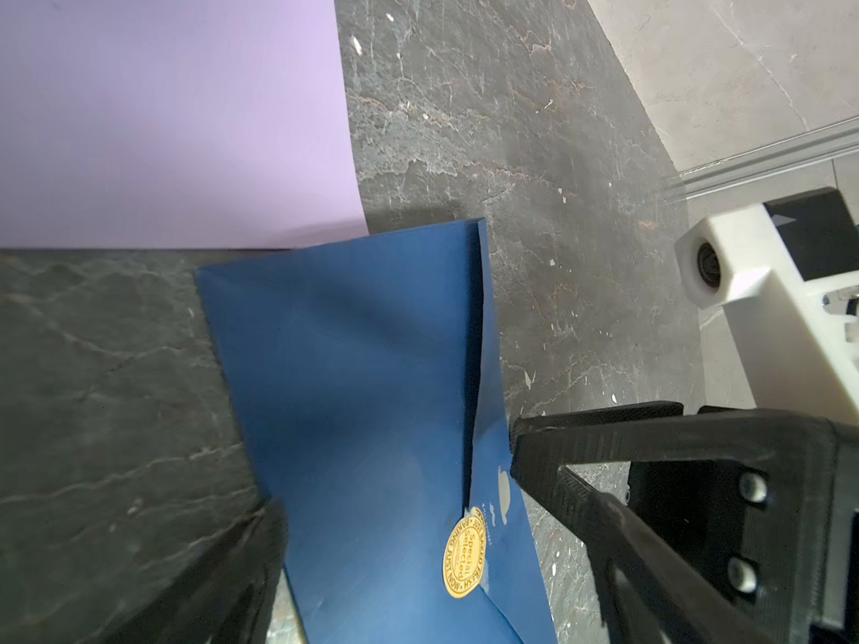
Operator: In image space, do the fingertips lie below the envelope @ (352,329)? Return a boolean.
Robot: true
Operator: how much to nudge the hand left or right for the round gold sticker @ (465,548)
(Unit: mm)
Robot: 11 mm to the right
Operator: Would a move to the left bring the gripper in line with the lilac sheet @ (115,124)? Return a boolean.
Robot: true
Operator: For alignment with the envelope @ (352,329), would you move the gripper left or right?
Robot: left
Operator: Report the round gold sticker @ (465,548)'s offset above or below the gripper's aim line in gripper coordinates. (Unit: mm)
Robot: 55 mm down
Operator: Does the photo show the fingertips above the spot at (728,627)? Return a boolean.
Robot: true
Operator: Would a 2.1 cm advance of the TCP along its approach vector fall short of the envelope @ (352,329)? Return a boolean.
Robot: true
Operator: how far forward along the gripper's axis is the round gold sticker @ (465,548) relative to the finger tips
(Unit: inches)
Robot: approx. 1.1 in
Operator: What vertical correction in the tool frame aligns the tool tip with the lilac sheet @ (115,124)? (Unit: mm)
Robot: 86 mm up
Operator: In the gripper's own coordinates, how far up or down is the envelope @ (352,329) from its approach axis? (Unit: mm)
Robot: 31 mm up
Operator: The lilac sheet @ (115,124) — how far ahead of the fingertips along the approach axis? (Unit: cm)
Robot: approx. 2.8 cm
